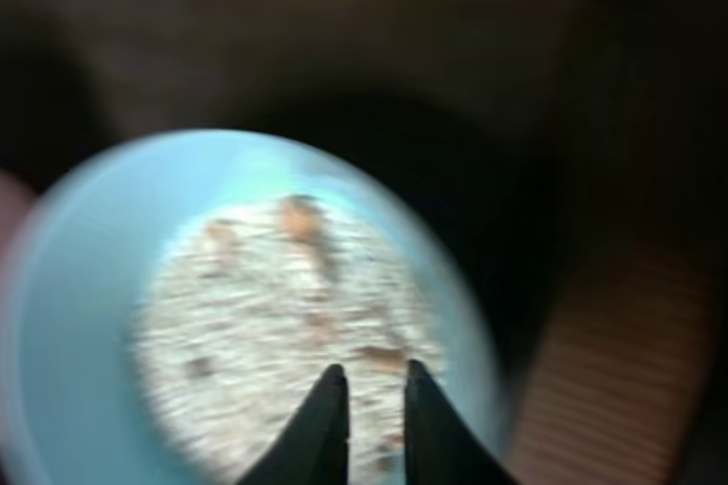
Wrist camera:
Input: Tell me the along-axis distance from the gripper's tips to the blue bowl near (78, 433).
Output: 1.5 centimetres
Input: What horizontal-and-vertical displacement aligns the gripper with the blue bowl near (78, 433)?
A. 8.0 centimetres to the left / 2.8 centimetres down B. 8.0 centimetres to the left / 2.8 centimetres up C. 8.0 centimetres to the right / 2.8 centimetres down D. 8.0 centimetres to the right / 2.8 centimetres up
Output: A
